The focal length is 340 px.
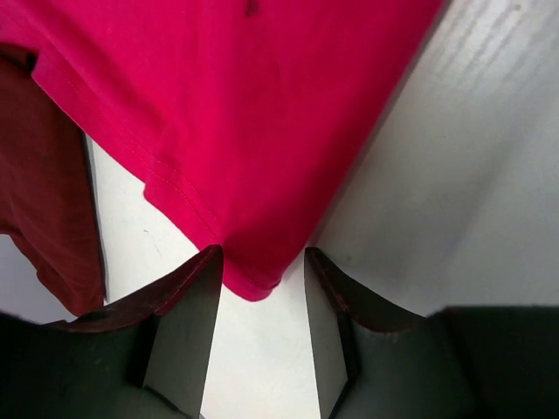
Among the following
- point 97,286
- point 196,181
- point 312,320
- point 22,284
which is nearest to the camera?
point 312,320

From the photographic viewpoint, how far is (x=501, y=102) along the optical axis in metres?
0.086

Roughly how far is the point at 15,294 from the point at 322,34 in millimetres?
501

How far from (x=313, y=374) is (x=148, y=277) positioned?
0.499 ft

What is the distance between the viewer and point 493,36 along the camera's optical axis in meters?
0.082

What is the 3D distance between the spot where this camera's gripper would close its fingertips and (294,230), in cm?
1.9

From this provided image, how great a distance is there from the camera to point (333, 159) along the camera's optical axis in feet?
0.392

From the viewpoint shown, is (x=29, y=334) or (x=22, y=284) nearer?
(x=29, y=334)

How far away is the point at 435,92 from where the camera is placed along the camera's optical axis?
0.094m

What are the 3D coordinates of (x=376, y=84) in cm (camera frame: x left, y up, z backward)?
(-3.0, 3.9, -10.1)

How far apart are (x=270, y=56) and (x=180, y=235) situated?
0.133m

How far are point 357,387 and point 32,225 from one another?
1.032ft

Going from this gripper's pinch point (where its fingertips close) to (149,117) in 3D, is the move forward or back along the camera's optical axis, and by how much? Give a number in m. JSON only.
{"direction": "forward", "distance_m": 0.021}

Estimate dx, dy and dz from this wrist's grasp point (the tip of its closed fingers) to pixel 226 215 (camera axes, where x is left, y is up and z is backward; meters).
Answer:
(0.017, 0.017, -0.007)

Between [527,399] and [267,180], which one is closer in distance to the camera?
[527,399]

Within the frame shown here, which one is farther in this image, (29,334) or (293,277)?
(293,277)

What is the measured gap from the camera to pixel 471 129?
93 mm

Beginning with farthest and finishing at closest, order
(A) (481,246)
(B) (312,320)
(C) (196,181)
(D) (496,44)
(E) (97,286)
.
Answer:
(E) (97,286) → (C) (196,181) → (B) (312,320) → (A) (481,246) → (D) (496,44)

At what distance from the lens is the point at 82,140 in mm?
234

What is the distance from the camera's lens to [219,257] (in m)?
0.149

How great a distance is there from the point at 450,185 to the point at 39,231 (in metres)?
0.313

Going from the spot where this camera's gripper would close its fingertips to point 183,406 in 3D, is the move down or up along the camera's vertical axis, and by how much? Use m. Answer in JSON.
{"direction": "down", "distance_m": 0.036}

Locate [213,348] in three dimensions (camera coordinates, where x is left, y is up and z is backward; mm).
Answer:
(47, -101, -257)

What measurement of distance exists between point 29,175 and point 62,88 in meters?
0.088

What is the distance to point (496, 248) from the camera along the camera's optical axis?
4.03 inches

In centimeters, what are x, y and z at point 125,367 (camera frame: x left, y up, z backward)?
(2.5, -2.5, -5.6)

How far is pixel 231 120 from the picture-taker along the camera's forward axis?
0.442 feet
